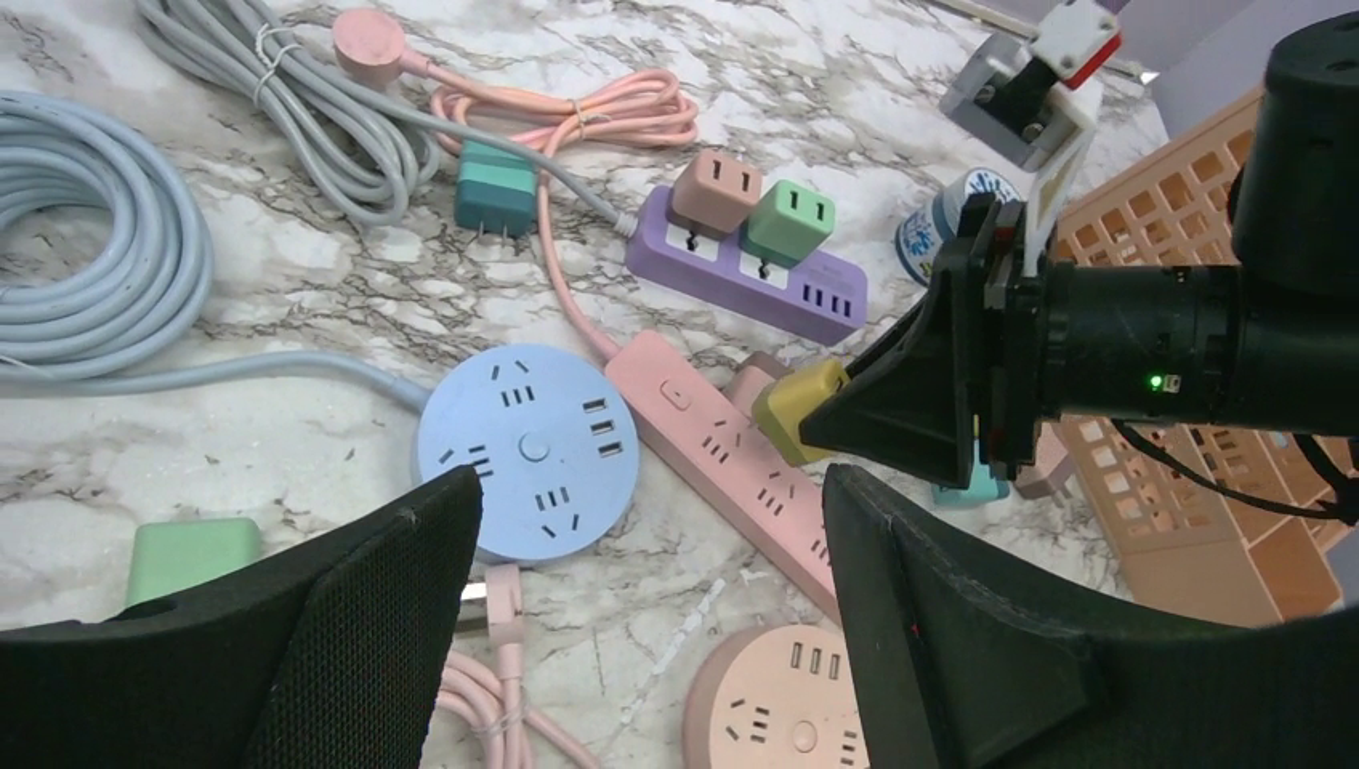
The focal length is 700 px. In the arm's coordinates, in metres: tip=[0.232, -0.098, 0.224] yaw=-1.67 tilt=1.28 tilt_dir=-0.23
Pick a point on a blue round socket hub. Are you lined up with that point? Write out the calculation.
Blue round socket hub: at (526, 417)
Where the gripper would land if lowered vertically: (500, 576)
Error right in the image ≈ 0.005 m
Error up in the image ≈ 0.077 m
Image right, in the arm's axes = (cos(yaw), sin(yaw)) = (cos(-1.67), sin(-1.67)) = (-0.099, -0.995)
Image up, in the arm's axes = (-sin(yaw), cos(yaw)) = (0.995, -0.099)
Move = error right × image right + error up × image up = 0.005 × (-0.099, -0.995) + 0.077 × (0.995, -0.099) = (0.076, -0.013) m
Target = tip + move = (0.232, -0.098) + (0.076, -0.013) = (0.308, -0.111) m
Length of the move = √(0.076² + (-0.013)²) = 0.077 m
Lined up (within 0.02 m)? 0.077 ≥ 0.02, so no
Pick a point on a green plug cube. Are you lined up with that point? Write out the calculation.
Green plug cube: at (790, 225)
Where the gripper would land if lowered vertically: (500, 576)
Error right in the image ≈ 0.138 m
Error up in the image ≈ 0.199 m
Image right, in the arm's axes = (cos(yaw), sin(yaw)) = (cos(-1.67), sin(-1.67)) = (-0.099, -0.995)
Image up, in the arm's axes = (-sin(yaw), cos(yaw)) = (0.995, -0.099)
Move = error right × image right + error up × image up = 0.138 × (-0.099, -0.995) + 0.199 × (0.995, -0.099) = (0.184, -0.157) m
Target = tip + move = (0.232, -0.098) + (0.184, -0.157) = (0.416, -0.255) m
Length of the move = √(0.184² + (-0.157)²) = 0.242 m
Lined up (within 0.02 m)? 0.242 ≥ 0.02, so no
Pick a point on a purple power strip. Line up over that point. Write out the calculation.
Purple power strip: at (808, 300)
Where the gripper would land if lowered vertically: (500, 576)
Error right in the image ≈ 0.176 m
Error up in the image ≈ 0.179 m
Image right, in the arm's axes = (cos(yaw), sin(yaw)) = (cos(-1.67), sin(-1.67)) = (-0.099, -0.995)
Image up, in the arm's axes = (-sin(yaw), cos(yaw)) = (0.995, -0.099)
Move = error right × image right + error up × image up = 0.176 × (-0.099, -0.995) + 0.179 × (0.995, -0.099) = (0.161, -0.193) m
Target = tip + move = (0.232, -0.098) + (0.161, -0.193) = (0.393, -0.291) m
Length of the move = √(0.161² + (-0.193)²) = 0.251 m
Lined up before moving (within 0.02 m)? 0.251 ≥ 0.02, so no
